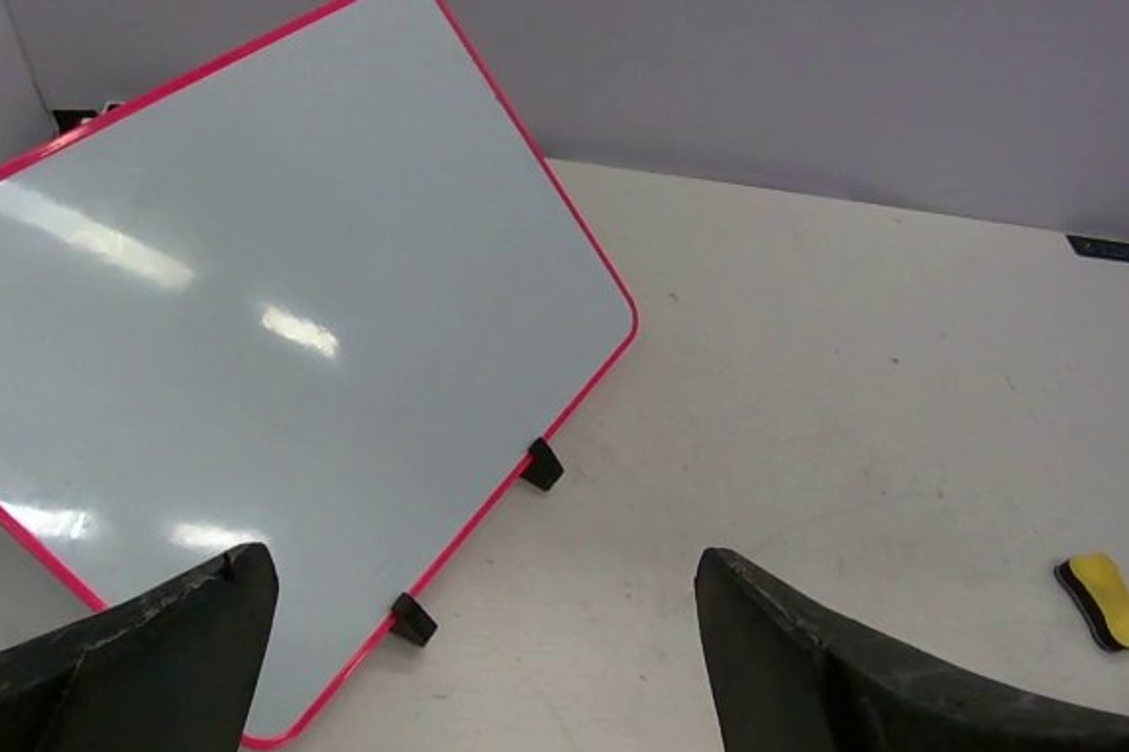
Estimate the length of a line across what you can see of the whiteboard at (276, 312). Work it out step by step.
True span ≈ 30.3 cm
Edges: (79, 130), (490, 509)
Span in pixels = sqrt((490 - 79)^2 + (509 - 130)^2) = 559 px
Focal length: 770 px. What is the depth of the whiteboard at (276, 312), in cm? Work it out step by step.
Depth = focal length * true span / span in pixels = 770 * 30.3 / 559 = 41.7 cm
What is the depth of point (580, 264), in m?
0.574
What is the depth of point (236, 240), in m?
0.418
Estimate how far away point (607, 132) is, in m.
0.731
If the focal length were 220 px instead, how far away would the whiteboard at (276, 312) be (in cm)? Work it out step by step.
Depth = focal length * true span / span in pixels = 220 * 30.3 / 559 = 11.9 cm
